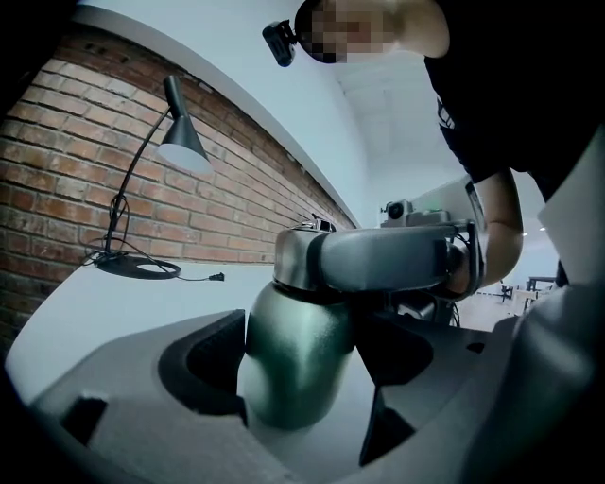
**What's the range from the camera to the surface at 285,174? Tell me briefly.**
0.840 metres, roughly.

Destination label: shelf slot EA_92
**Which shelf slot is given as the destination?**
The destination is shelf slot EA_92.

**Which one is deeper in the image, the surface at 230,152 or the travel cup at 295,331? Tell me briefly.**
Farther: the surface at 230,152

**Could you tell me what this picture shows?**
A wide-angle gripper view shows a shiny green container between the jaws, with a person in black leaning in, a lamp and a brick wall nearby.

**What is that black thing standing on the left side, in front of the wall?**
It is a desk lamp with a cone-shaped shade.

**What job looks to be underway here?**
Handling a metallic container

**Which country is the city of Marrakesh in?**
Marrakesh is in Morocco.

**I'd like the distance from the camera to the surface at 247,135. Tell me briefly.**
About 0.564 metres.

